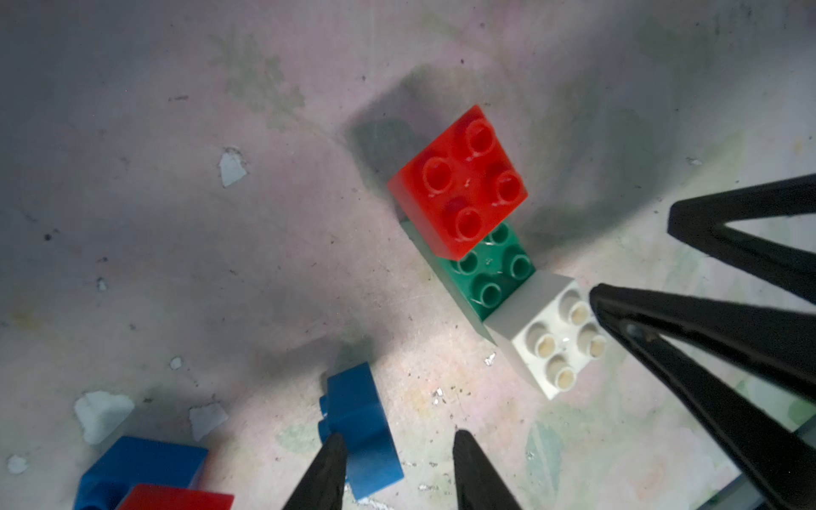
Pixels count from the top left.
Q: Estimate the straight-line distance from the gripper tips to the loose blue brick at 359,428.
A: approx 1.4 centimeters
